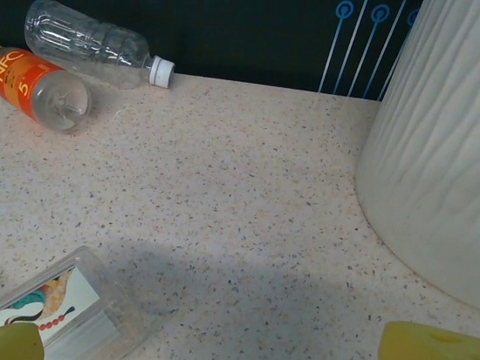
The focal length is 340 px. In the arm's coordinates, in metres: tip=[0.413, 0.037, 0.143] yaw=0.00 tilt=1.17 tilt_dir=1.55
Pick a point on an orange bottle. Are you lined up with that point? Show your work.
Orange bottle: pixel (33, 87)
Going straight down, the gripper lands: below the picture
Gap right in the picture ≈ -0.150 m
Gap up in the picture ≈ 0.247 m
Picture right, in the arm's axes = (cos(yaw), sin(yaw)) = (cos(0.00), sin(0.00)) = (1.000, 0.000)
Picture up, in the arm's axes = (-sin(yaw), cos(yaw)) = (0.000, 1.000)
Move = gap right × picture right + gap up × picture up = -0.150 × (1.000, 0.000) + 0.247 × (0.000, 1.000) = (-0.150, 0.247) m
New position = tip + move = (0.413, 0.037) + (-0.150, 0.247) = (0.263, 0.284) m
Length of the move = √((-0.150)² + 0.247²) = 0.289 m
Lined up (within 0.02 m)? 0.289 ≥ 0.02, so no
